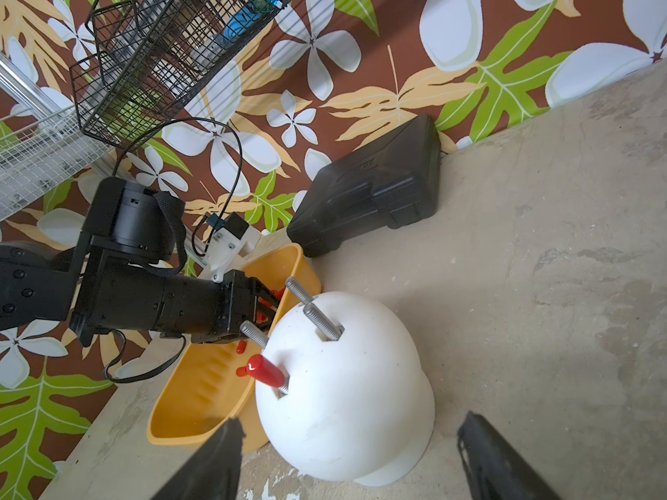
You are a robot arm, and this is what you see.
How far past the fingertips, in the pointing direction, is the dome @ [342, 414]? Estimated 48 millimeters.
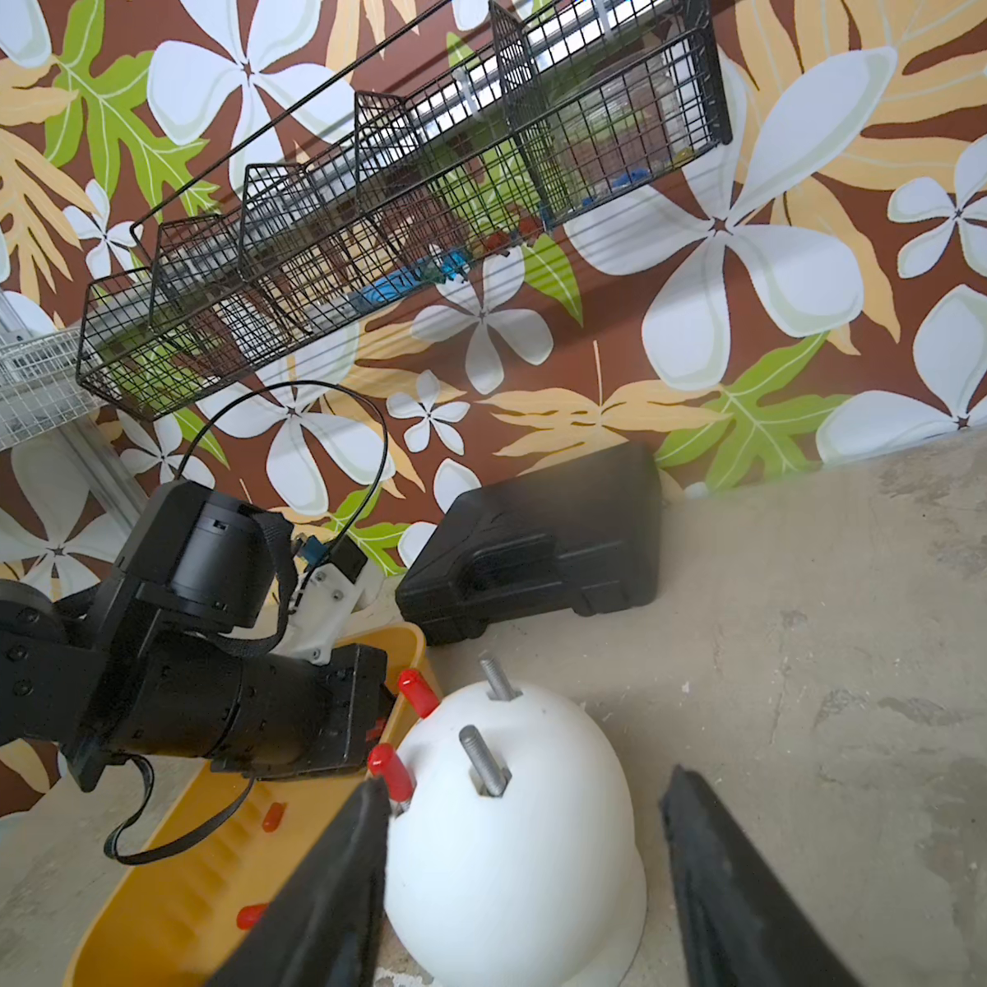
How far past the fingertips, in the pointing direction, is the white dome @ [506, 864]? Estimated 64 millimeters.
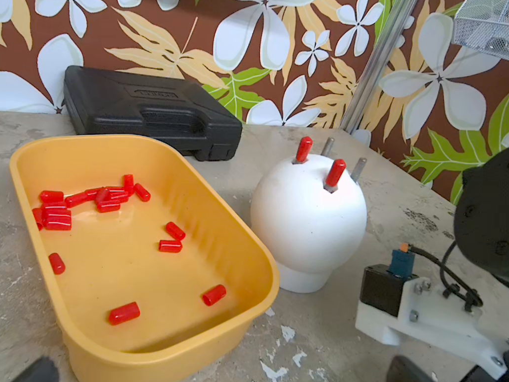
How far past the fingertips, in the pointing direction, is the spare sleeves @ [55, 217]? Estimated 210 millimeters.
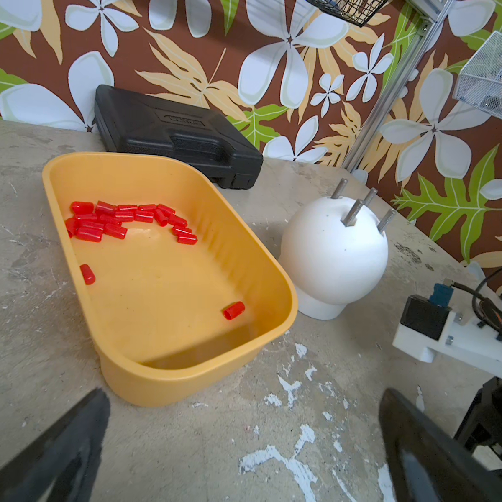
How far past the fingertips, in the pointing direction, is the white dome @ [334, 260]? Estimated 179 millimeters.
